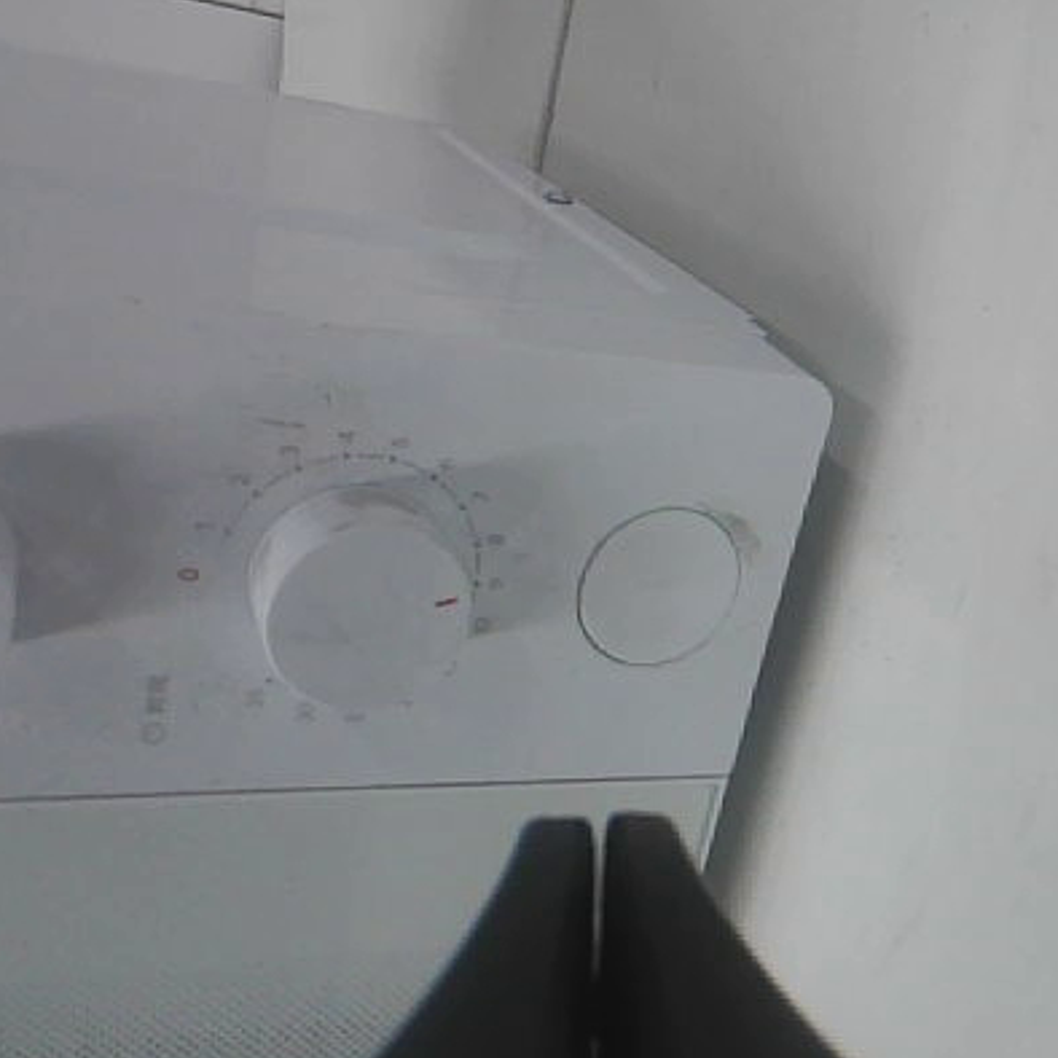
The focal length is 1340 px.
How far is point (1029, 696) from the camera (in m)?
0.232
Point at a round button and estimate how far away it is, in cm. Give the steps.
Location: (659, 586)
Opposite edges: (597, 648), (720, 525)
Span in the image = √((720 − 597)² + (648 − 525)²) = 174 px
Real span ≈ 3.5 cm
Distance = focal length × real span ÷ span in the image = 1340 × 3.5 ÷ 174 = 27.0 cm
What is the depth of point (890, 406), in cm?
27.6
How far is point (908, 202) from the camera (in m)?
0.274
